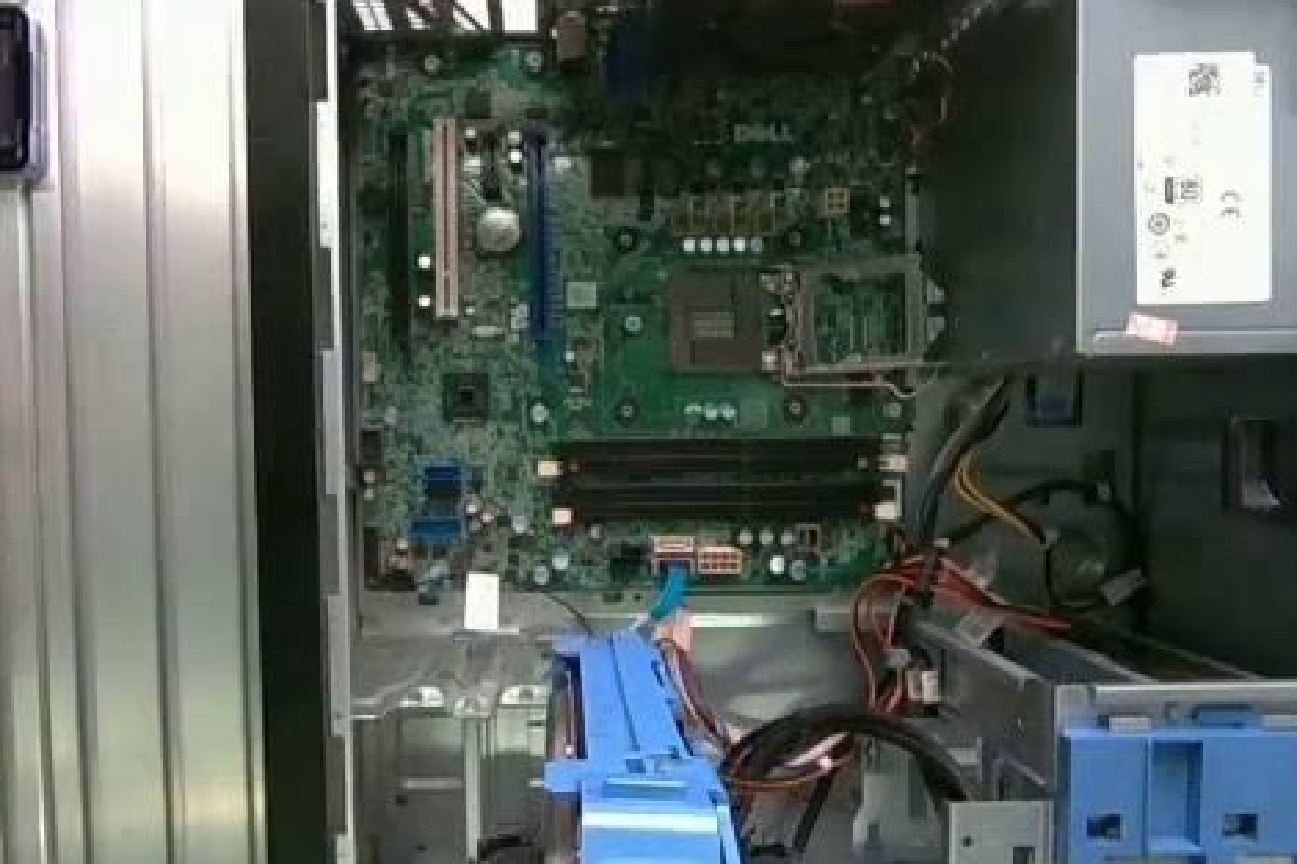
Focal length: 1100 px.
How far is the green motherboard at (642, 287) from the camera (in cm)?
48.5
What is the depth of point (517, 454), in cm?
48.9
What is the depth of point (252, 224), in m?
0.331
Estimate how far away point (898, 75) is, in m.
0.476
